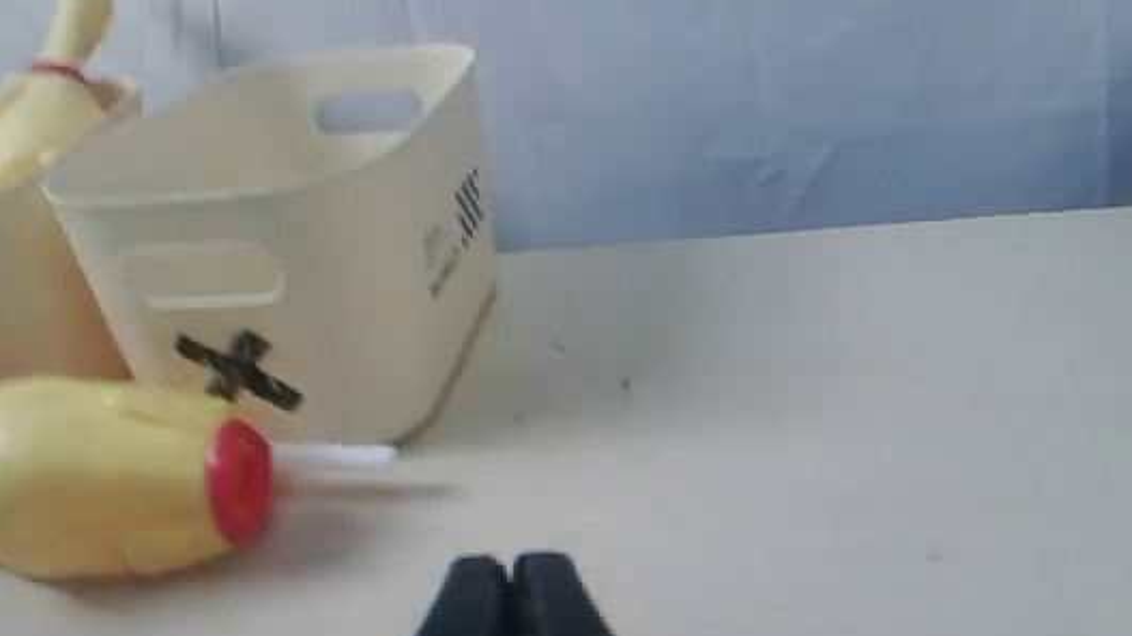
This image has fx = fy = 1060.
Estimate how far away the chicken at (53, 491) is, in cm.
45.0
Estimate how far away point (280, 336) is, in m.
0.487
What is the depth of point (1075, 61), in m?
0.705
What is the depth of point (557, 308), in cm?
63.3
